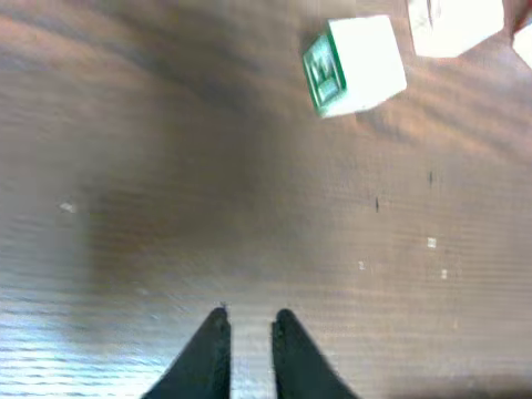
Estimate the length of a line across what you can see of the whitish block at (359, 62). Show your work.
True size ≈ 4.2 cm
Edges: (305, 75), (398, 53)
Apparent size = √((398 - 305)² + (75 - 53)²) = 96 px
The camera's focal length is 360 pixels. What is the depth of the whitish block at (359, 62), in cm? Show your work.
Distance = focal length · true size / apparent size = 360 · 4.2 / 96 = 15.8 cm
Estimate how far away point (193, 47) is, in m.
0.162
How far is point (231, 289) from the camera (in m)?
0.156
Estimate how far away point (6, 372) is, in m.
0.129
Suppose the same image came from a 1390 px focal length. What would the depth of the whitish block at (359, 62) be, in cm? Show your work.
Distance = focal length · true size / apparent size = 1390 · 4.2 / 96 = 60.8 cm
